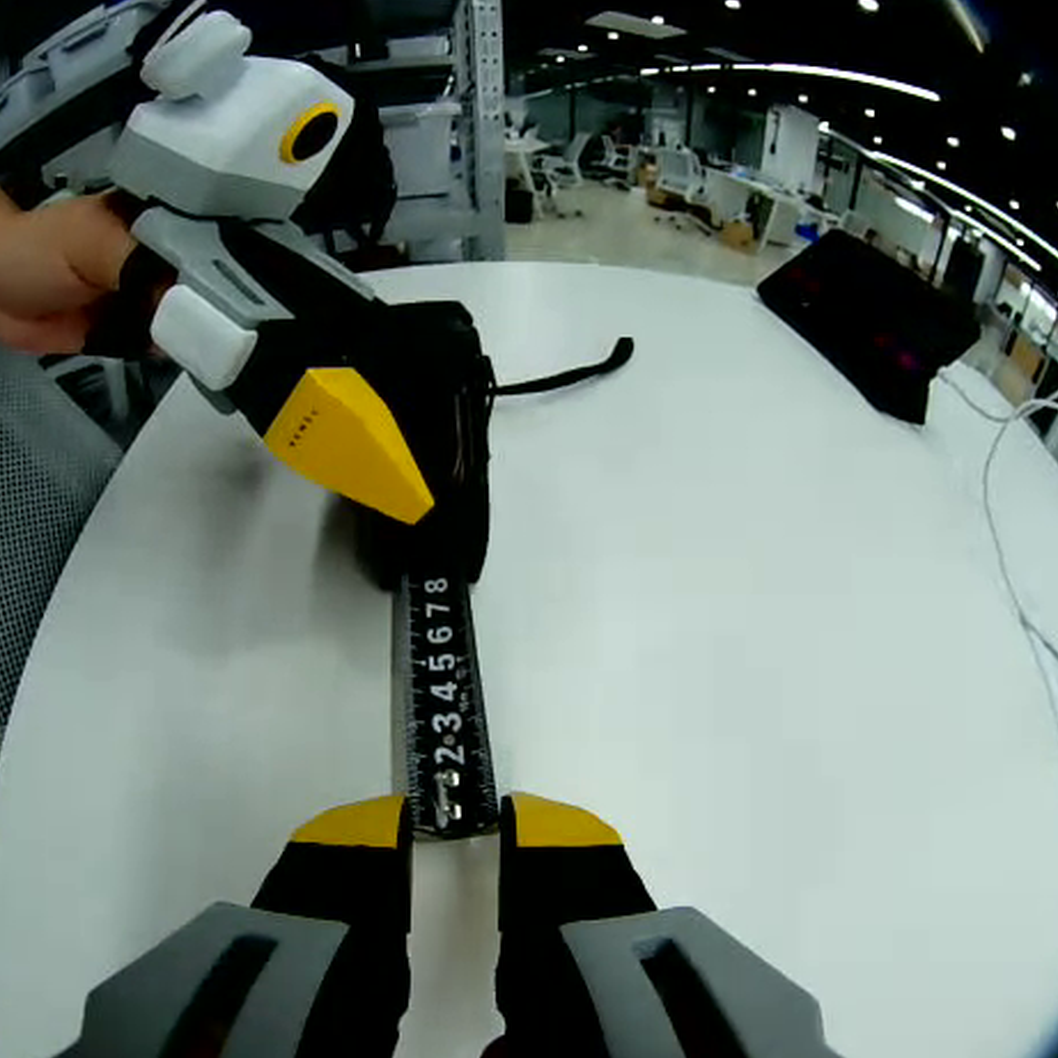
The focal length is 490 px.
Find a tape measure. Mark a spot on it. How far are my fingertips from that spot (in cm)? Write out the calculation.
Where the fingertips would meet: at (473, 775), depth ≈ 12.5 cm
Tape measure: at (448, 786), depth ≈ 11.3 cm
Ahead = object depth - fingertip depth = 11.3 - 12.5 = -1.2 cm
Right of the fingertips ≈ -0.7 cm
Down from the fingertips ≈ -0.3 cm
Straight-line distance = √(ahead² + right² + down²) = √((-1.2)² + (-0.7)² + (-0.3)²) = 1.4 cm
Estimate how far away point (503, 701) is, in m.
0.153
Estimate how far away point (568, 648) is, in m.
0.164
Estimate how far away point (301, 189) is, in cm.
15.0
